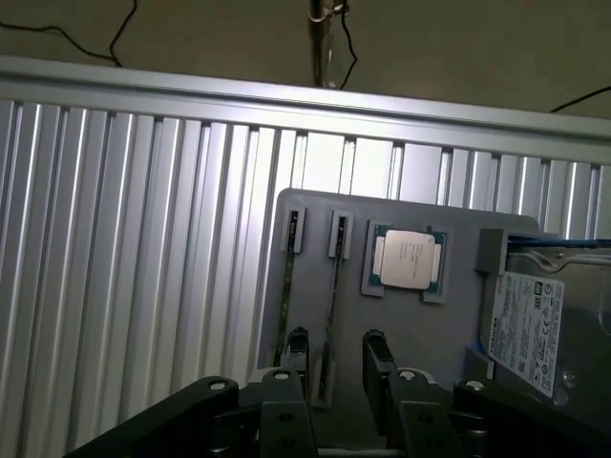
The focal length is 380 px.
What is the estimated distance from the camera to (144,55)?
1.16m

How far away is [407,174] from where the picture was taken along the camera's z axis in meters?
0.30

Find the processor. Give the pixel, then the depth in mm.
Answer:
[410,260], 279 mm

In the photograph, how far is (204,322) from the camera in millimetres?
305

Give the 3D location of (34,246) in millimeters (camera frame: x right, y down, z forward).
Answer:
(-224, 11, 309)

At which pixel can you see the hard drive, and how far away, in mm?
(535, 324), 215 mm

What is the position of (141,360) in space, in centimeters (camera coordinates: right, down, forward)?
(-13.3, 10.4, 30.4)

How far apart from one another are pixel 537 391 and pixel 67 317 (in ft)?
1.12

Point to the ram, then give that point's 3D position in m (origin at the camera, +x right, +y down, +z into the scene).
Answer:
[333,285], at (0.022, 0.040, 0.285)

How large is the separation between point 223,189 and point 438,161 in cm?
17.6

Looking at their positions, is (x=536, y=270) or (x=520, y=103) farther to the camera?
(x=520, y=103)

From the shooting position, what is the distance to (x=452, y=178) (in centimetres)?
30.3

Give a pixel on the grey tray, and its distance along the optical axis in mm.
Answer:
(315,205), 296 mm

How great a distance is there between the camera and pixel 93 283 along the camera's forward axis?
30.7 centimetres

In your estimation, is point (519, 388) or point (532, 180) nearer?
point (519, 388)

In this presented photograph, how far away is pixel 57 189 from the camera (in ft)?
1.02

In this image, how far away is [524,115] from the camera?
30.0 cm

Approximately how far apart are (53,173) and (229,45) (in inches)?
39.04

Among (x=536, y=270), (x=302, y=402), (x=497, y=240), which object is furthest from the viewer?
(x=497, y=240)

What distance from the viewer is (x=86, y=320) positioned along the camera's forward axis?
306 millimetres

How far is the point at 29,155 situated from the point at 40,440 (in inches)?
9.27
